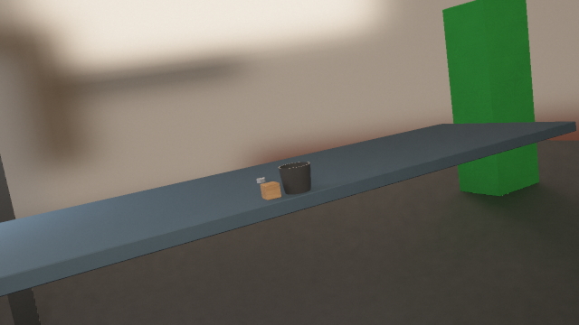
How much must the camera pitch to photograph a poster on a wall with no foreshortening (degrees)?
8

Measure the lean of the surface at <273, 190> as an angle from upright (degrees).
0

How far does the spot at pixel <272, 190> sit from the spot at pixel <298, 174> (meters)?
0.06

